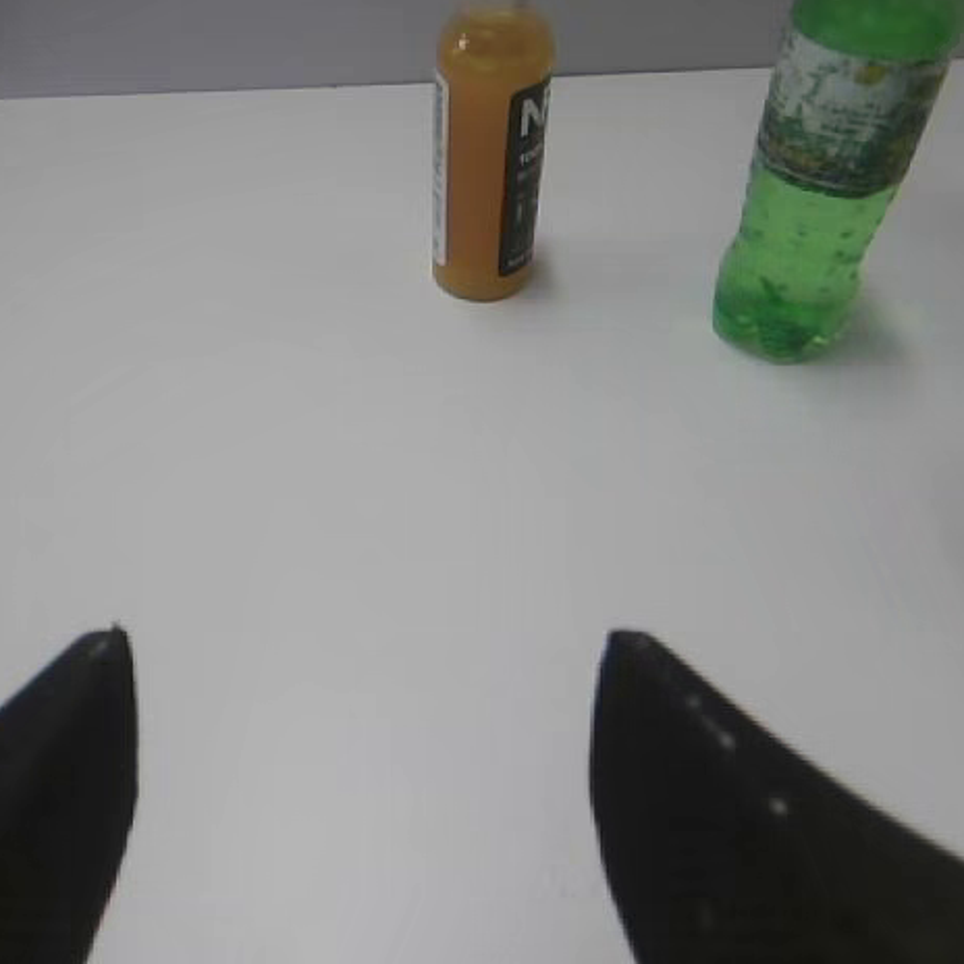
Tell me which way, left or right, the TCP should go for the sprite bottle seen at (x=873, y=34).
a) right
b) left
a

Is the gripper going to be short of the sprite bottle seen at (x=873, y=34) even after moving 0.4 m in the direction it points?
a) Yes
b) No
b

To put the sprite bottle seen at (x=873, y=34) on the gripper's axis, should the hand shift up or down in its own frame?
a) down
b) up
b

